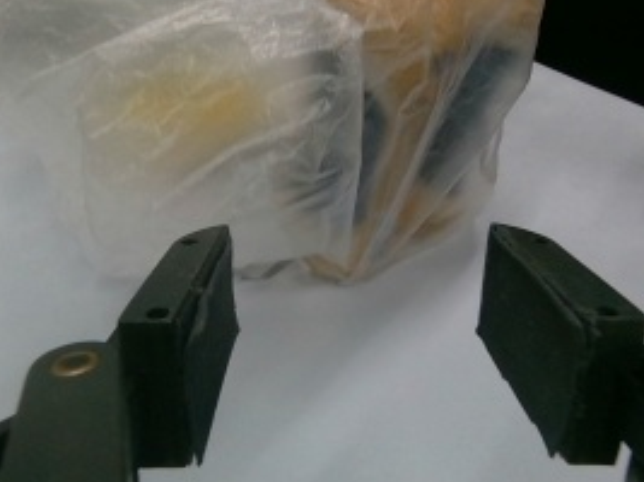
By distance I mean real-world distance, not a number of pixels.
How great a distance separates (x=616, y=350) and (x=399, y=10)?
0.486ft

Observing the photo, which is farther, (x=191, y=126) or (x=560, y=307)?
(x=191, y=126)

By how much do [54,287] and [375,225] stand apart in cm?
14.5

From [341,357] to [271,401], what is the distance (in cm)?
3.8

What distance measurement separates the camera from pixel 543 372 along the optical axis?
0.081 metres

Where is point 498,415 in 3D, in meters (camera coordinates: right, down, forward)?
(0.072, 0.072, 0.218)

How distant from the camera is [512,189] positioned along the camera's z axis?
0.362 meters

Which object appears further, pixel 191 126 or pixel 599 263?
pixel 599 263

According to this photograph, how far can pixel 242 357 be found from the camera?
0.216 meters

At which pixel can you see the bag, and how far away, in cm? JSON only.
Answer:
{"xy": [256, 97], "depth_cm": 17.6}

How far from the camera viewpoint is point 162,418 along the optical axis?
68mm

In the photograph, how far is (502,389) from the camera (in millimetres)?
228

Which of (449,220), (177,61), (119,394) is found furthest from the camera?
(449,220)

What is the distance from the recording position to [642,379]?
0.070m

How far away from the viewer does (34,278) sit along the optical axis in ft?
0.740

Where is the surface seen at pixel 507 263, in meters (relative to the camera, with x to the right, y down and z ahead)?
(0.032, 0.004, 0.092)

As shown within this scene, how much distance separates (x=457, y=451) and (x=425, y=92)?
13.9cm

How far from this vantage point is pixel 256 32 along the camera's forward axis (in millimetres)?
173
